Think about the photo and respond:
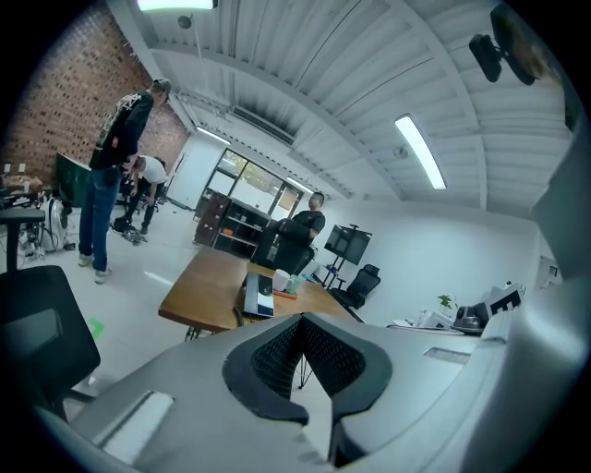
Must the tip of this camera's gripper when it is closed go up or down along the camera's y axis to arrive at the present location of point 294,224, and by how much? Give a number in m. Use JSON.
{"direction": "up", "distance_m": 0.169}

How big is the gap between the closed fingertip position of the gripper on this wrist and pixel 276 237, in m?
1.127

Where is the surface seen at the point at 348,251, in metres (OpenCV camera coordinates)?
(1.035, 0.298, 2.746)

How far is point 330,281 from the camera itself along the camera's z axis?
3100 millimetres

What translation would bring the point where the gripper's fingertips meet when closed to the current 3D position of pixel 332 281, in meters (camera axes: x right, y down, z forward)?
(0.771, 0.932, 2.872)

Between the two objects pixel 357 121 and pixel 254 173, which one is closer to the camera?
pixel 357 121

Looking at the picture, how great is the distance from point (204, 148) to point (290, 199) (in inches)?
134.71

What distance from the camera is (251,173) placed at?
14.097ft

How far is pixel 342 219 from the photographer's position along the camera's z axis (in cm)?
377.1

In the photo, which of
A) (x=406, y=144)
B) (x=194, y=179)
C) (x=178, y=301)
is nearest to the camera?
(x=178, y=301)

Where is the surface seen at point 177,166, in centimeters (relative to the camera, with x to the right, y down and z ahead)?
(-394.0, -231.6, 344.8)

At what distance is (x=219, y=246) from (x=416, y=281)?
326.3 cm

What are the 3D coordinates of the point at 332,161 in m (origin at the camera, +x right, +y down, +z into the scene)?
(0.791, -1.722, 2.881)

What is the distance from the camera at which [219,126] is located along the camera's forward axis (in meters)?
3.187

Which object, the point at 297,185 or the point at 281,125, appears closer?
the point at 281,125

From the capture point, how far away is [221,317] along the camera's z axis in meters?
0.364

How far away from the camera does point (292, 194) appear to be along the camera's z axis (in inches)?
180.33

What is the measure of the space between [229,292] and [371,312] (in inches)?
95.53

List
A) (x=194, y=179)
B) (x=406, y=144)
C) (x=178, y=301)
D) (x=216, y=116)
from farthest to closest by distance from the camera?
(x=194, y=179), (x=216, y=116), (x=406, y=144), (x=178, y=301)

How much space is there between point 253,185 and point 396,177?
4049 mm

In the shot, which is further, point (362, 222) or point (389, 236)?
point (362, 222)

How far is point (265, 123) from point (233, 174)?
2.540 metres

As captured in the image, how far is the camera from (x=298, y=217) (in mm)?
1840

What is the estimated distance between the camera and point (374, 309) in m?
2.044

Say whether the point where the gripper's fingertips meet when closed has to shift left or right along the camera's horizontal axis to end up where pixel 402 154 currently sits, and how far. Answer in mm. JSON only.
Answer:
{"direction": "right", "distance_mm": 1233}

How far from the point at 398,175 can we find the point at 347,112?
1.449 m

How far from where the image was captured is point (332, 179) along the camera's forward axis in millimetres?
3707
